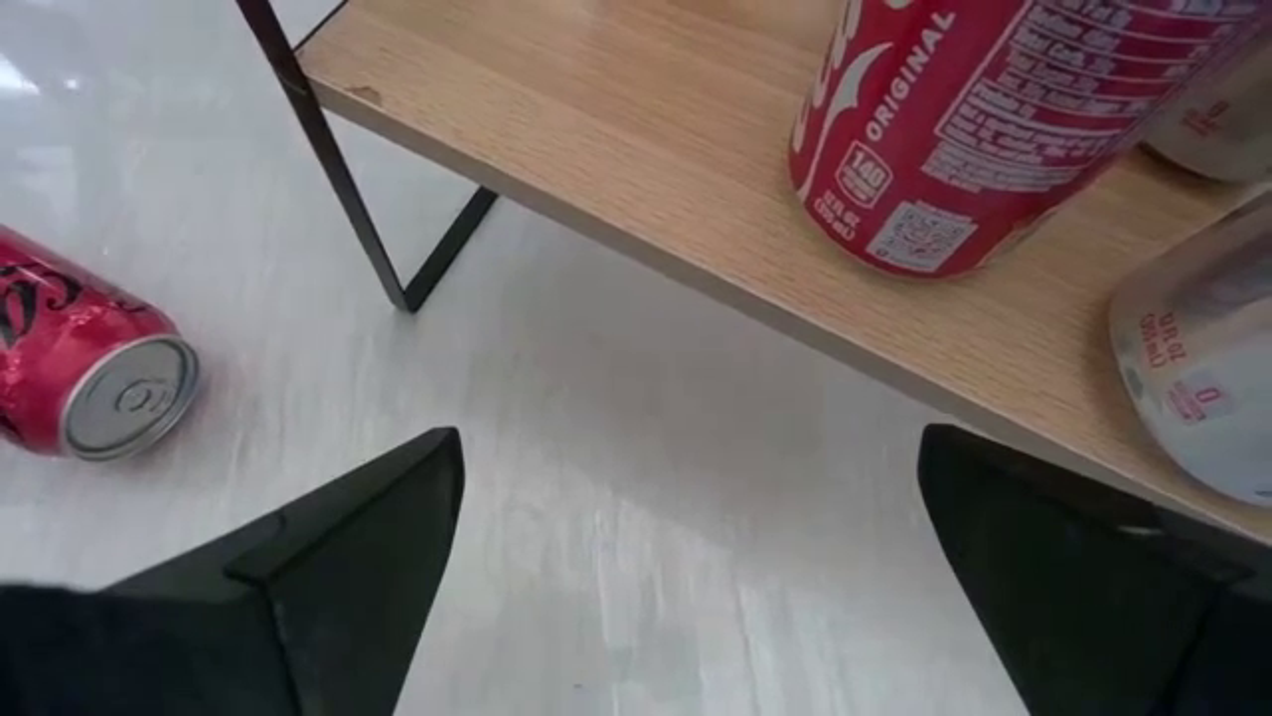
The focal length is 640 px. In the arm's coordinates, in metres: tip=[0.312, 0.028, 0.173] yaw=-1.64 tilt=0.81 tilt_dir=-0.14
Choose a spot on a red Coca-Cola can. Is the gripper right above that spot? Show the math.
Red Coca-Cola can: pixel (100, 364)
Where the gripper would land: (629, 584)
Offset right in the image ~ -0.193 m
Offset up in the image ~ 0.065 m
Image right, in the arm's axes = (cos(yaw), sin(yaw)) = (cos(-1.64), sin(-1.64)) = (-0.069, -0.998)
Image up, in the arm's axes = (-sin(yaw), cos(yaw)) = (0.998, -0.069)
Move = offset right * image right + offset up * image up = -0.193 * (-0.069, -0.998) + 0.065 * (0.998, -0.069) = (0.078, 0.188) m
Target = tip + move = (0.312, 0.028) + (0.078, 0.188) = (0.390, 0.216) m
Distance to move = sqrt(0.078**2 + 0.188**2) = 0.204 m
Lined up (within 0.02 m)? 0.204 >= 0.02, so no
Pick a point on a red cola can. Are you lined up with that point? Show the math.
Red cola can: pixel (982, 98)
Where the gripper would land: (629, 584)
Offset right in the image ~ 0.051 m
Offset up in the image ~ 0.062 m
Image right, in the arm's axes = (cos(yaw), sin(yaw)) = (cos(-1.64), sin(-1.64)) = (-0.069, -0.998)
Image up, in the arm's axes = (-sin(yaw), cos(yaw)) = (0.998, -0.069)
Move = offset right * image right + offset up * image up = 0.051 * (-0.069, -0.998) + 0.062 * (0.998, -0.069) = (0.058, -0.055) m
Target = tip + move = (0.312, 0.028) + (0.058, -0.055) = (0.370, -0.027) m
Distance to move = sqrt(0.058**2 + (-0.055)**2) = 0.080 m
Lined up (within 0.02 m)? 0.080 >= 0.02, so no
